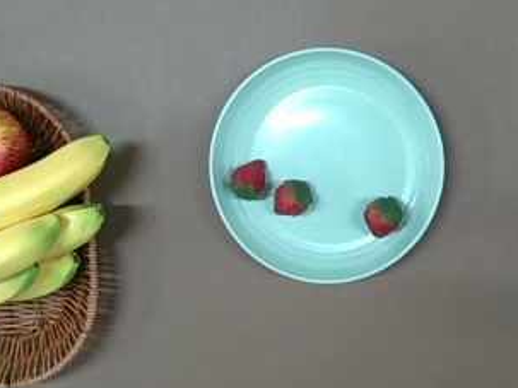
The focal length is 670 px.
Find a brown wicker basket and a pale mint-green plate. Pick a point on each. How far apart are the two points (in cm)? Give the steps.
Brown wicker basket: pixel (16, 342), depth ~ 63.2 cm
Pale mint-green plate: pixel (334, 120), depth ~ 57.8 cm
Difference in the image plane ~ 36.7 cm
Depth difference = 63.2 - 57.8 = 5.4 cm
Straight-line distance = sqrt(difference in the image plane**2 + depth difference**2) = sqrt(36.7**2 + 5.4**2) = 37.1 cm
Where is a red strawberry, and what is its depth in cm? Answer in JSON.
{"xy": [383, 214], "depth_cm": 55.4}
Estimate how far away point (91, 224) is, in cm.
56.0
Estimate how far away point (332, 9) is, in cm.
57.2
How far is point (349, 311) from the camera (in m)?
0.599
